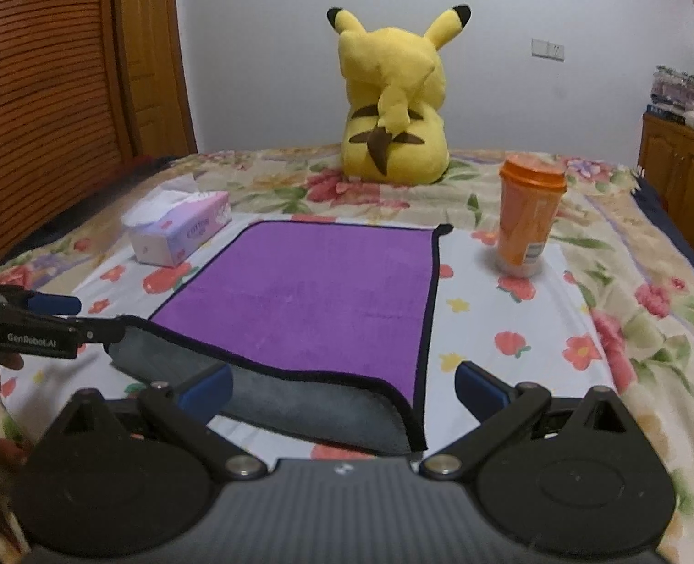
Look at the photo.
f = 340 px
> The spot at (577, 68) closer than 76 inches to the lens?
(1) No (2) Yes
(2) Yes
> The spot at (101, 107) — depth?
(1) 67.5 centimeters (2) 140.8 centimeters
(1) 67.5 centimeters
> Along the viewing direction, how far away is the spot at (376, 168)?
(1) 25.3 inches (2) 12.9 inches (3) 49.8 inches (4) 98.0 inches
(1) 25.3 inches
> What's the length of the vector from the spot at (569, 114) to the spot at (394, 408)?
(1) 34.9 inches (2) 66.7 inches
(2) 66.7 inches
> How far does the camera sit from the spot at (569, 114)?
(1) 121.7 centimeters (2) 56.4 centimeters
(1) 121.7 centimeters
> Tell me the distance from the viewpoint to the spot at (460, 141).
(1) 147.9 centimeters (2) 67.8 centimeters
(1) 147.9 centimeters
